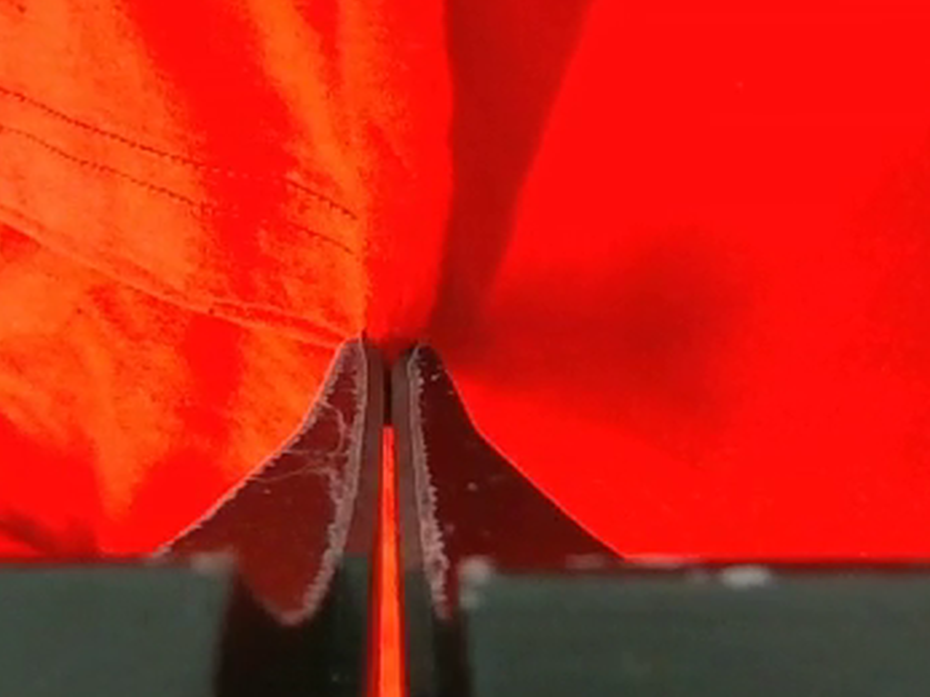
Compute the distance from the fingertips to the red cloth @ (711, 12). No need to be exact.

65 mm.

